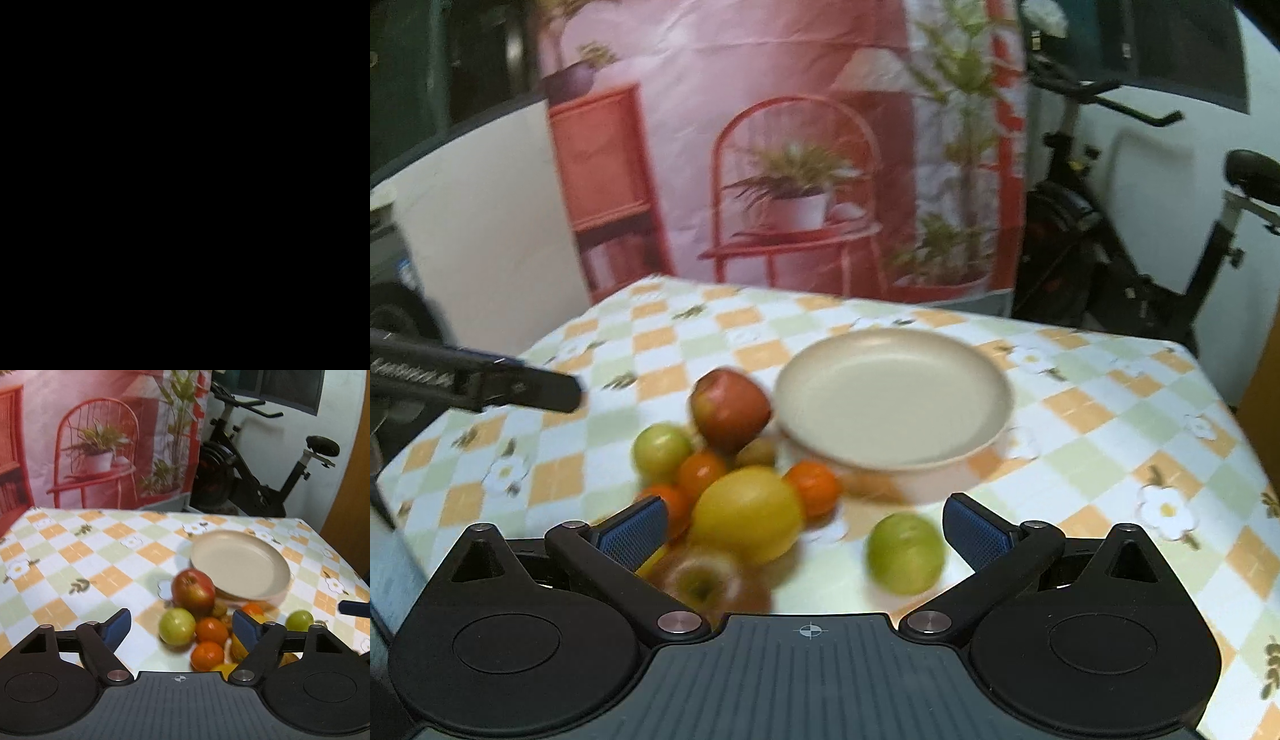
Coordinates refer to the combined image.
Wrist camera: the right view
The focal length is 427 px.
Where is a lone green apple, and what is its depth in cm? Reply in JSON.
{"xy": [904, 551], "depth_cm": 19.7}
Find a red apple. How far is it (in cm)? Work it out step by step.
Pixel: (728, 408)
Endpoints: (701, 376), (753, 439)
Span in the image = sqrt((753 - 701)^2 + (439 - 376)^2) = 82 px
Physical span: about 6.1 cm
Depth = focal length * physical span / span in the image = 427 * 6.1 / 82 = 31.8 cm
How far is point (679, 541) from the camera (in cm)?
25.4
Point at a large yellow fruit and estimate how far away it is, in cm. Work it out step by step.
Pixel: (747, 512)
Endpoints: (701, 495), (801, 532)
Span in the image = sqrt((801 - 701)^2 + (532 - 495)^2) = 107 px
Physical span: about 5.9 cm
Depth = focal length * physical span / span in the image = 427 * 5.9 / 107 = 23.5 cm
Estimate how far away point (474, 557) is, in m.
0.06
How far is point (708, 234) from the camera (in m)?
0.91
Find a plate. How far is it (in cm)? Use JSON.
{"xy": [892, 393], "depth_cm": 36.4}
